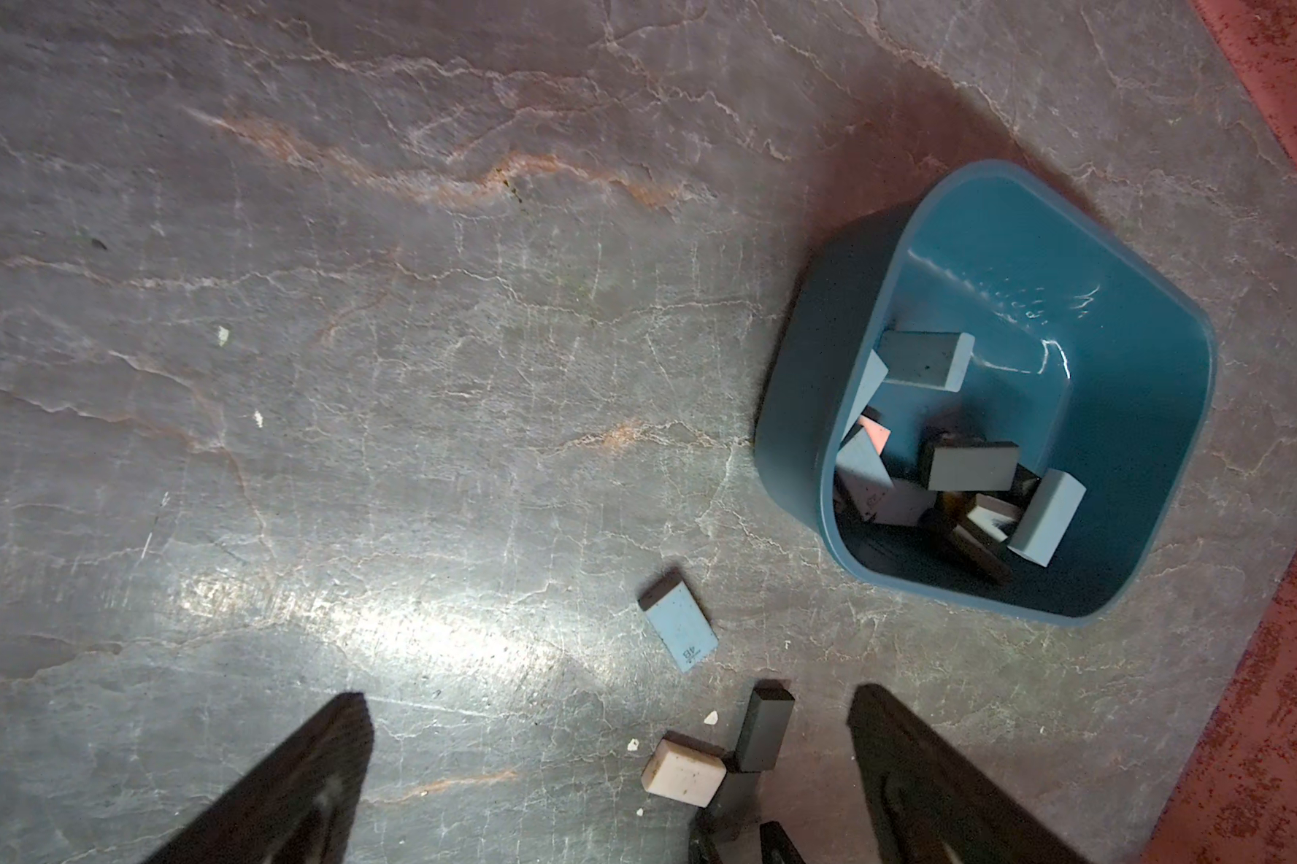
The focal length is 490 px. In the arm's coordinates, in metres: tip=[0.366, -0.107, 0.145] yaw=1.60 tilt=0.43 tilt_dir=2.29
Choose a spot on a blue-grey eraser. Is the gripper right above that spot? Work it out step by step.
Blue-grey eraser: pixel (675, 615)
Going straight down, the gripper lands at: (508, 496)
Gap right in the picture ~ 0.079 m
Gap up in the picture ~ -0.065 m
Picture right, in the arm's axes = (cos(yaw), sin(yaw)) = (cos(1.60), sin(1.60)) = (-0.029, 1.000)
Picture up, in the arm's axes = (-sin(yaw), cos(yaw)) = (-1.000, -0.029)
Move = gap right * picture right + gap up * picture up = 0.079 * (-0.029, 1.000) + (-0.065) * (-1.000, -0.029) = (0.063, 0.081) m
Target = tip + move = (0.366, -0.107) + (0.063, 0.081) = (0.429, -0.026) m
Distance to move = sqrt(0.063**2 + 0.081**2) = 0.103 m
Lined up (within 0.02 m)? 0.103 >= 0.02, so no
